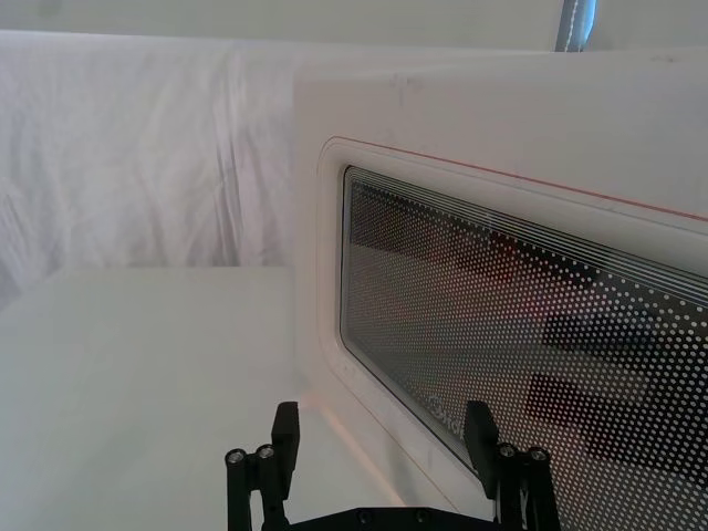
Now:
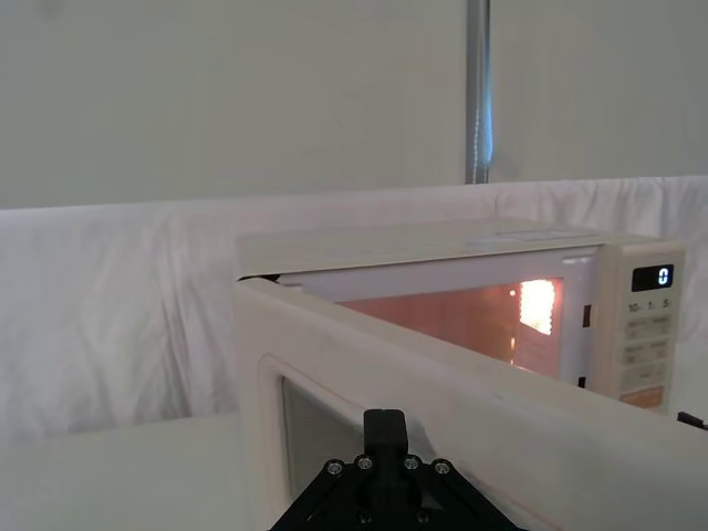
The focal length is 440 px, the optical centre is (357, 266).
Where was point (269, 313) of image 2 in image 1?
[339, 86]
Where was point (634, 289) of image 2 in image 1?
out of view
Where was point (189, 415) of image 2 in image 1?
[239, 265]
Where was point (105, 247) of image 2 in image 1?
[162, 82]
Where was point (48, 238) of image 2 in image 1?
[106, 66]
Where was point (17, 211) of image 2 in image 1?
[75, 33]
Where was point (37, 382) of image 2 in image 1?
[97, 216]
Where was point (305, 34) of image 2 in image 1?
out of view
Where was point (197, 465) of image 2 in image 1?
[244, 303]
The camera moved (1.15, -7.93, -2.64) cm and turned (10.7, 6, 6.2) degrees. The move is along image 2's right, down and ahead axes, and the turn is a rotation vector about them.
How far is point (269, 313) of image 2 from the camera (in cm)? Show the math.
In image 1: (339, 86)
Lens distortion: small
Without the rotation = (339, 86) rotated by (-10.7, -6, -6.2) degrees = (280, 180)
Disparity in y = 180 - 313 = -133 px
Pixels from centre = 180 - 266 = -86 px
Depth = (focal length * move down - pixels from centre * move ahead) / disparity = (440 * (-7.93) - (-86) * (-2.64)) / (-133) = (-3489.2 - 227.04) / (-133) = -3716.24 / (-133) = 27.9 cm
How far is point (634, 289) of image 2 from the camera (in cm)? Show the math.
In image 1: out of view, so can't triangulate
Depth by eye: about 42.0 cm
